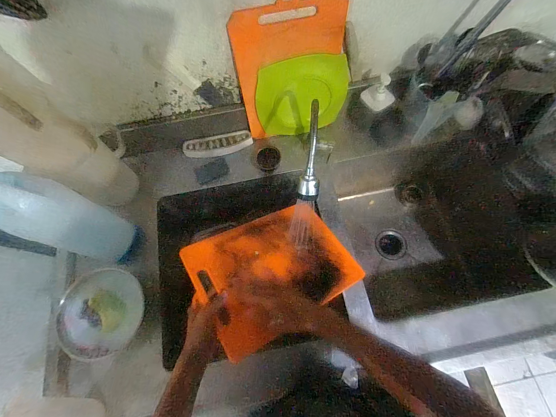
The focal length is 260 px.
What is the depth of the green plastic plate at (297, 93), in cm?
70.0
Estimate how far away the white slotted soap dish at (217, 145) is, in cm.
79.8
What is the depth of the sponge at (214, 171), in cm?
79.0
